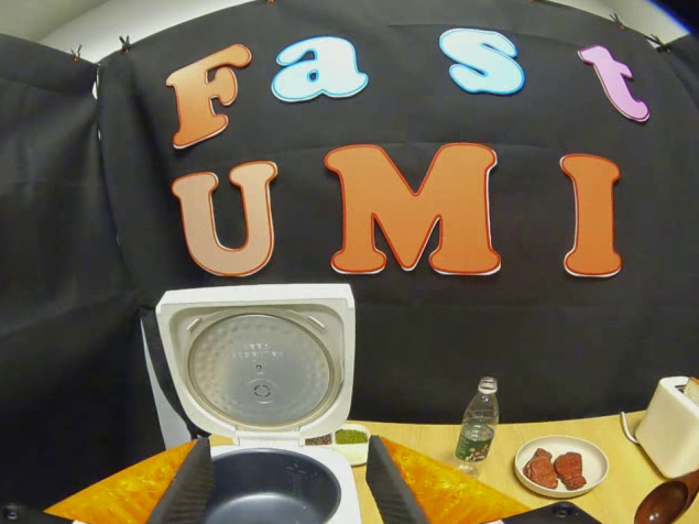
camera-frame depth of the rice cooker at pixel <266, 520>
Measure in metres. 0.351
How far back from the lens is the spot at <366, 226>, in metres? 0.728
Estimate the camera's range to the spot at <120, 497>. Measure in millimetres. 68
